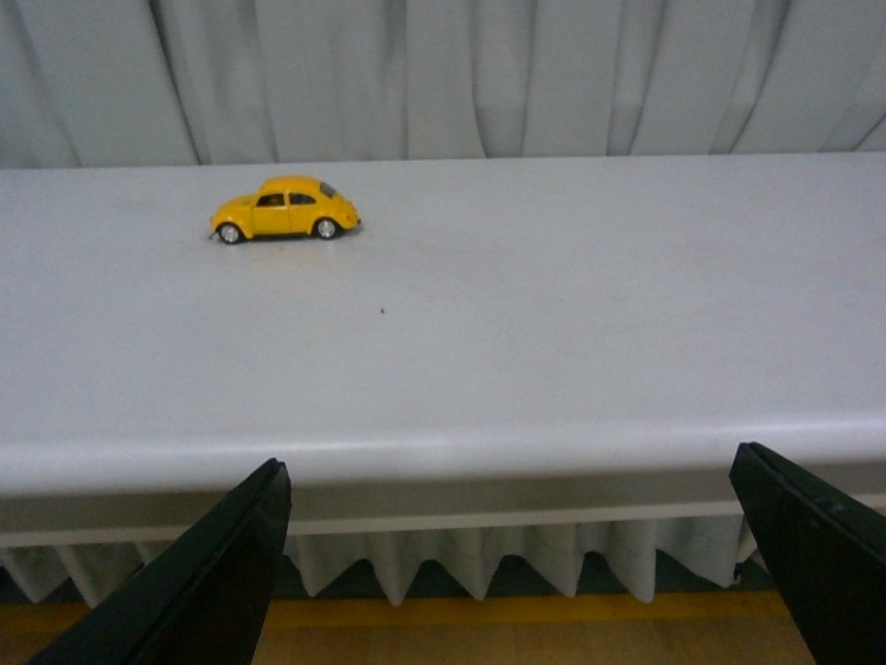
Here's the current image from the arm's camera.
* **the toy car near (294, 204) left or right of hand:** Left.
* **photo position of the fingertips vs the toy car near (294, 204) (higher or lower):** Lower.
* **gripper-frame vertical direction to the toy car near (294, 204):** Down.
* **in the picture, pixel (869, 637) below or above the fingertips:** Below.
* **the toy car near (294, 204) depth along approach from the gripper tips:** 37.2 cm.
